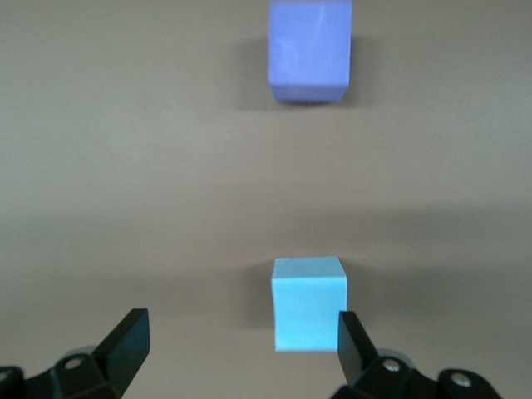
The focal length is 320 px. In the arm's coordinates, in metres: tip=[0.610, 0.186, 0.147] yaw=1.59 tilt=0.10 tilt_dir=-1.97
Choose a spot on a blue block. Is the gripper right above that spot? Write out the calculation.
Blue block: pixel (309, 286)
Where the gripper would land: (270, 249)
Error right in the image ~ 0.036 m
Error up in the image ~ -0.016 m
Image right, in the arm's axes = (cos(yaw), sin(yaw)) = (cos(1.59), sin(1.59)) = (-0.019, 1.000)
Image up, in the arm's axes = (-sin(yaw), cos(yaw)) = (-1.000, -0.019)
Move = error right * image right + error up * image up = 0.036 * (-0.019, 1.000) + (-0.016) * (-1.000, -0.019) = (0.015, 0.036) m
Target = tip + move = (0.610, 0.186) + (0.015, 0.036) = (0.625, 0.222) m
Distance to move = sqrt(0.015**2 + 0.036**2) = 0.039 m
Lined up (within 0.02 m)? 0.039 >= 0.02, so no
